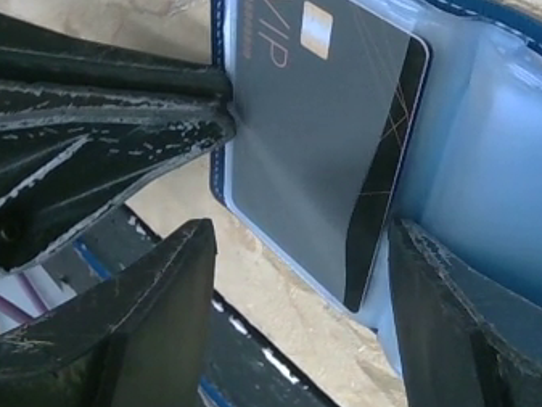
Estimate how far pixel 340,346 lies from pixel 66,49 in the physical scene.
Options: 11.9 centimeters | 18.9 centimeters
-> 11.9 centimeters
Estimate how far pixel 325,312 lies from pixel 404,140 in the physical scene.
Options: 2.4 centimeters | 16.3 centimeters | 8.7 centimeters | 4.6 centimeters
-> 8.7 centimeters
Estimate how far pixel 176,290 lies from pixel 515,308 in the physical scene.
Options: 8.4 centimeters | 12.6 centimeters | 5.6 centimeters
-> 5.6 centimeters
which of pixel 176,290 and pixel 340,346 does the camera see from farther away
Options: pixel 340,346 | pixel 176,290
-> pixel 340,346
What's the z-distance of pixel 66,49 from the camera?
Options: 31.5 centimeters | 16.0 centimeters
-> 16.0 centimeters
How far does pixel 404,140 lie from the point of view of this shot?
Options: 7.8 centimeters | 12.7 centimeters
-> 12.7 centimeters
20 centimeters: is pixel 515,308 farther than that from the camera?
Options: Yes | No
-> No
